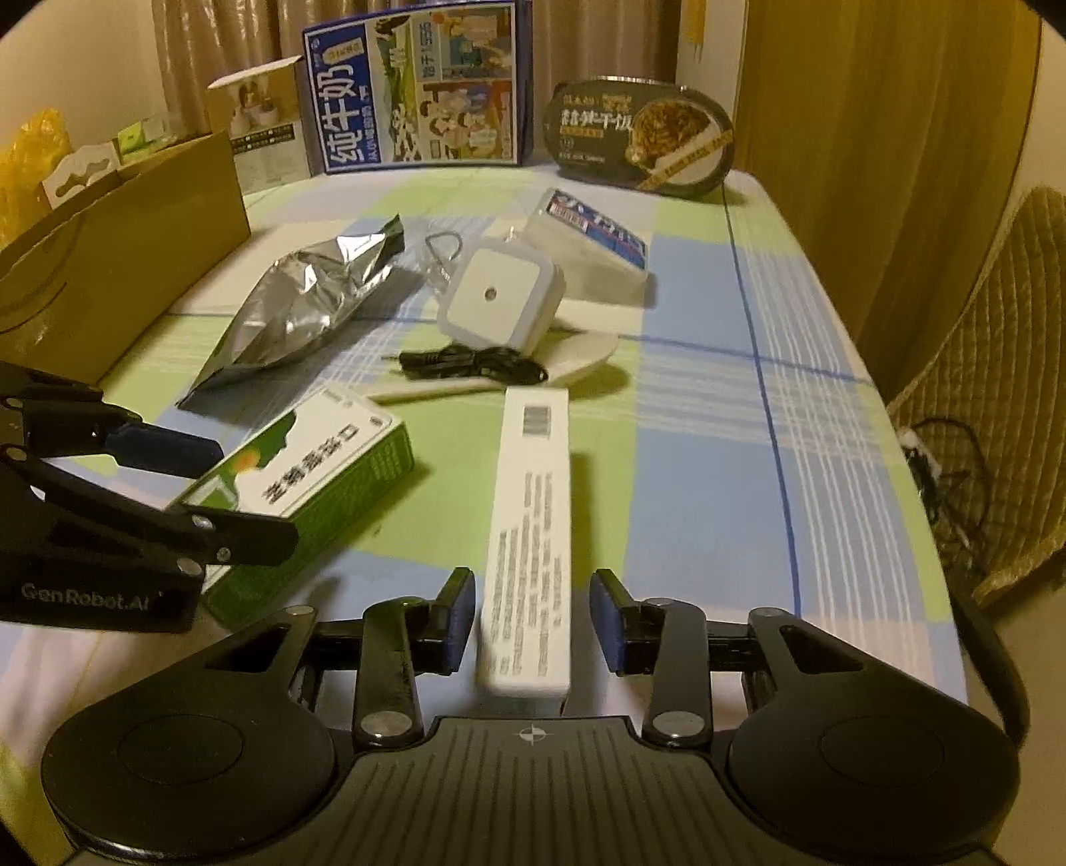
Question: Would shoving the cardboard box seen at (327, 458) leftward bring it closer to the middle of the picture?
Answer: no

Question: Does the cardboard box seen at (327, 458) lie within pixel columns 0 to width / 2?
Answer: yes

